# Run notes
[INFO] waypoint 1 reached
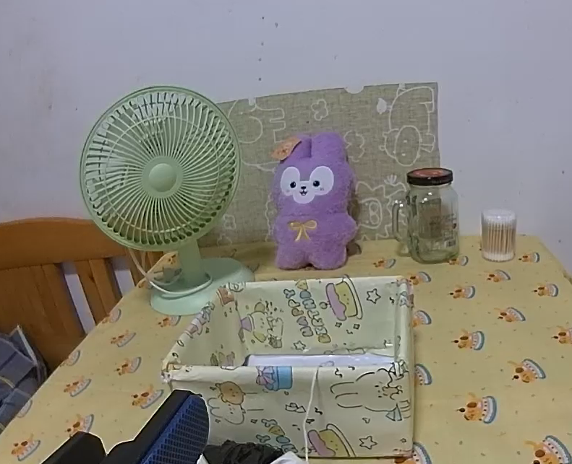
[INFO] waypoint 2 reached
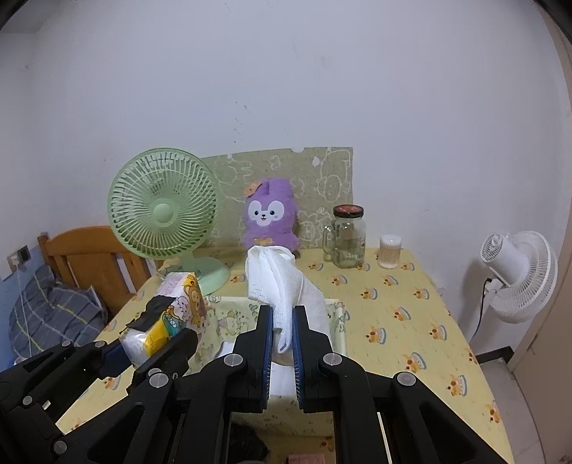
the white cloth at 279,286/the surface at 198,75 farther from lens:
surface at 198,75
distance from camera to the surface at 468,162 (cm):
53.3
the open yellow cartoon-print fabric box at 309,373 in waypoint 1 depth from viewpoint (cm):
30.6
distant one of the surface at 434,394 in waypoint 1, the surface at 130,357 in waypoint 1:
surface at 130,357 in waypoint 1
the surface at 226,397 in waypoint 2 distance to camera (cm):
5.9
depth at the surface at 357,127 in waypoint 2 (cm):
55.3
